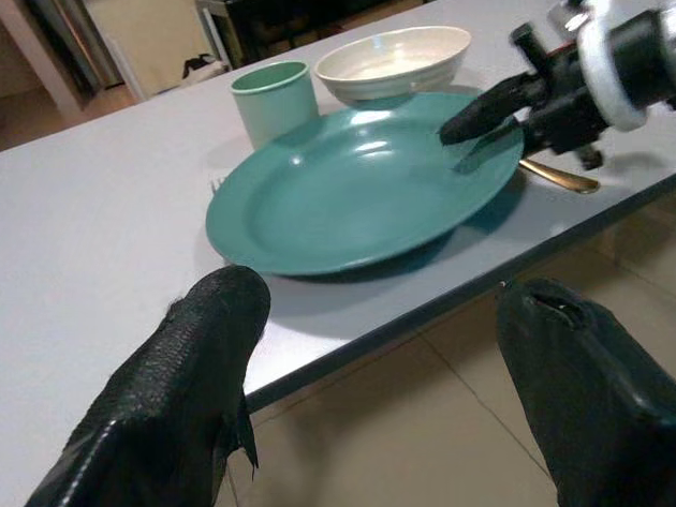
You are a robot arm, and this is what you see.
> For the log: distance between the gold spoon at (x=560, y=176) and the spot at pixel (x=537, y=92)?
74 millimeters.
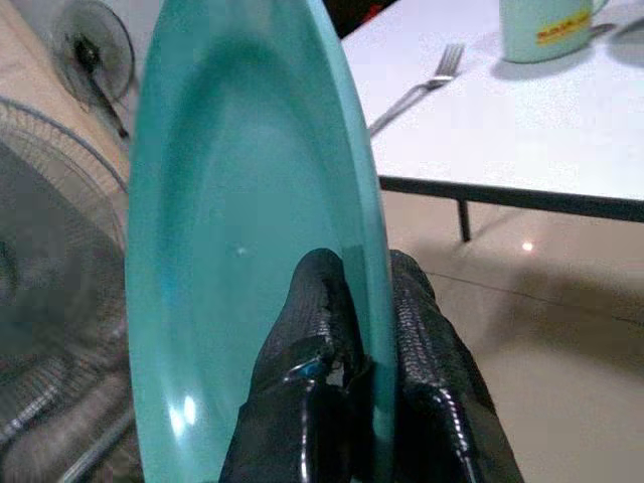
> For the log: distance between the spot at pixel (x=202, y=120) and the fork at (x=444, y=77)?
337 millimeters.
